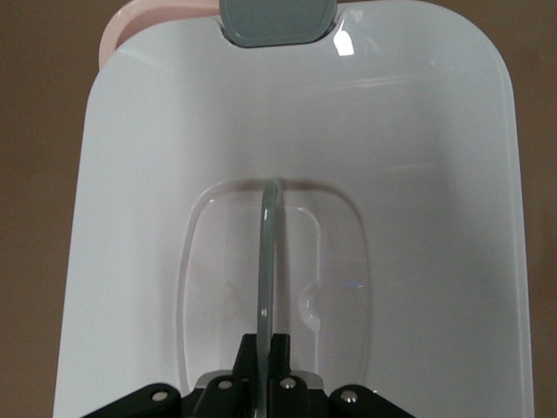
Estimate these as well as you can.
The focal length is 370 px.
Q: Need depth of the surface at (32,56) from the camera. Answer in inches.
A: Relative to the camera, the surface at (32,56) sits at a depth of 16.1 inches.
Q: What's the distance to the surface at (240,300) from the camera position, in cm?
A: From the viewpoint of this photo, the surface at (240,300) is 18.3 centimeters away.
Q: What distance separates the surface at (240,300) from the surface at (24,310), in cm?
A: The direct distance between the surface at (240,300) and the surface at (24,310) works out to 34.6 centimeters.
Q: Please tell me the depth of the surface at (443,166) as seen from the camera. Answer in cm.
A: Relative to the camera, the surface at (443,166) sits at a depth of 17.0 centimeters.
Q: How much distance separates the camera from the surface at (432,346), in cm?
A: Looking through the camera, the surface at (432,346) is about 16.0 centimeters away.
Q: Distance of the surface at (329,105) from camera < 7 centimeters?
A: No
